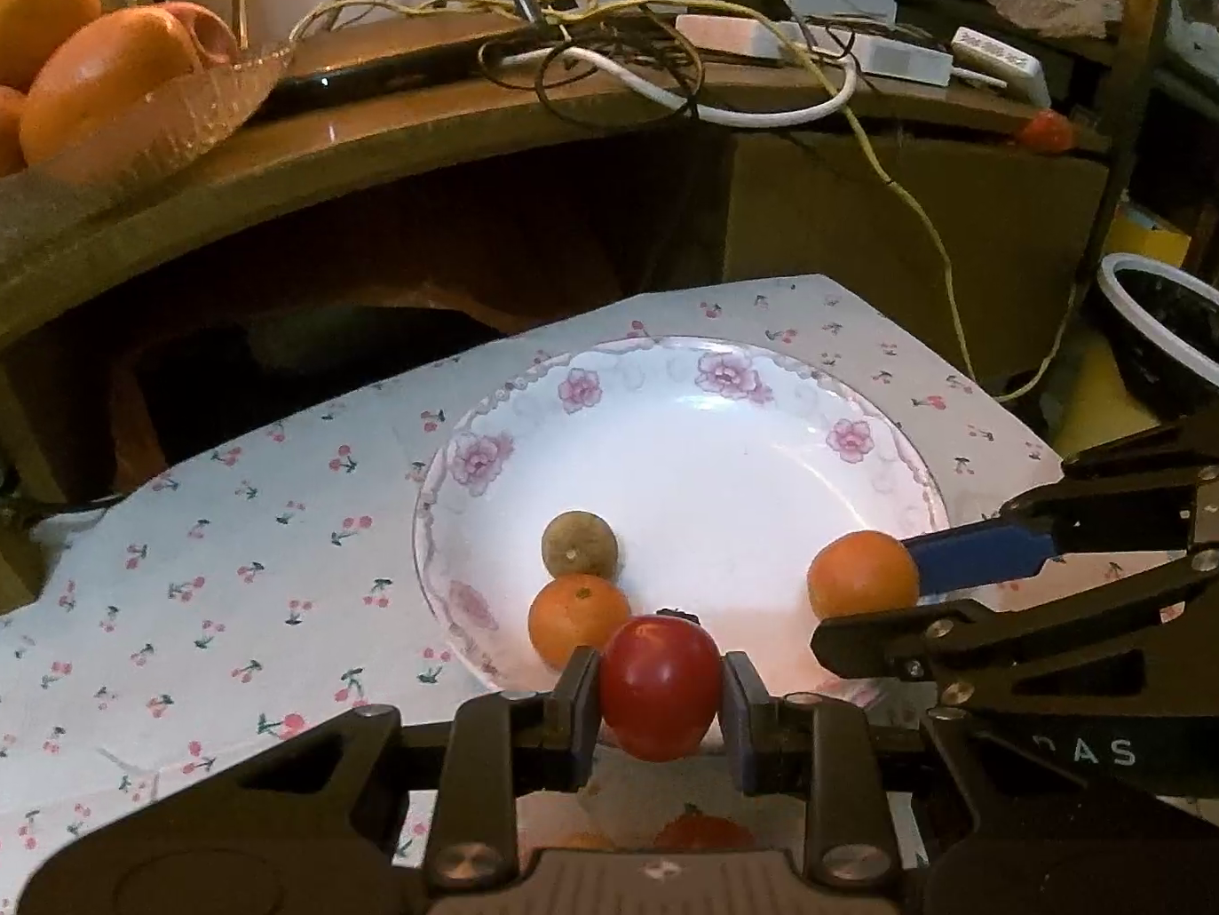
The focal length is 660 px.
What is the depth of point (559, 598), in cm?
19.1
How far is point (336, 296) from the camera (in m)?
0.301
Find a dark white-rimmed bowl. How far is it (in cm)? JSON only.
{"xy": [1187, 328], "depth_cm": 53.7}
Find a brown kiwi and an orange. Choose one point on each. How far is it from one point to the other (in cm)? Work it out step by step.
Brown kiwi: at (577, 542), depth: about 21.1 cm
Orange: at (862, 573), depth: about 17.0 cm
Offset across the image: about 8.0 cm
Depth offset = 21.1 - 17.0 = 4.1 cm
Total distance = sqrt(offset across the image^2 + depth offset^2) = sqrt(8.0^2 + 4.1^2) = 9.0 cm
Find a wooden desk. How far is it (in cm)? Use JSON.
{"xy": [441, 133], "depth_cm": 23.3}
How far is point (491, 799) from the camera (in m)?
0.072
